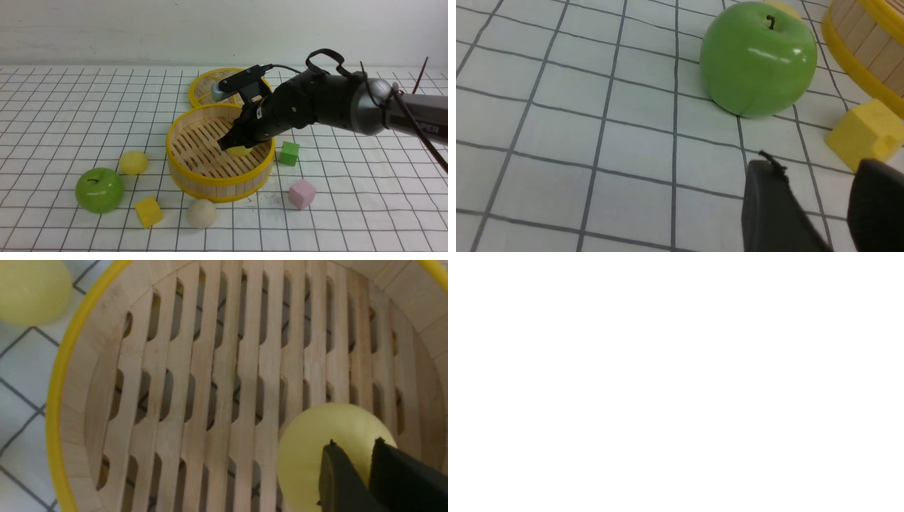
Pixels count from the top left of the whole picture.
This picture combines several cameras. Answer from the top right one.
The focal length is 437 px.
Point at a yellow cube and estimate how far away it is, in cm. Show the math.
Location: (867, 136)
Edges: (843, 161), (892, 112)
Size in the image = sqrt((892 - 843)^2 + (161 - 112)^2) = 69 px
Real size: about 5.0 cm
Distance from the camera = focal length * real size / size in the image = 437 * 5.0 / 69 = 31.7 cm
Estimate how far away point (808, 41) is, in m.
0.299
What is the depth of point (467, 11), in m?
0.332
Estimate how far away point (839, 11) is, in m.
0.432
